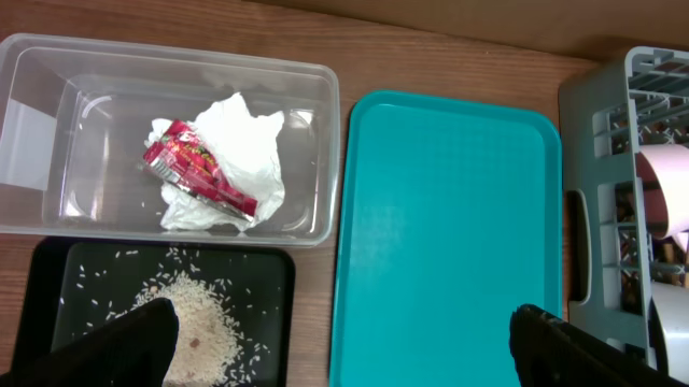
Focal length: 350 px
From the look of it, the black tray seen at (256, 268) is 16.6 inches from the camera.
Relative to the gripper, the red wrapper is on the left.
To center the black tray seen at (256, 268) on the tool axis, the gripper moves 4.2 inches left and 7.6 inches down.
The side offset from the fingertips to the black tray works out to 4.2 inches left.
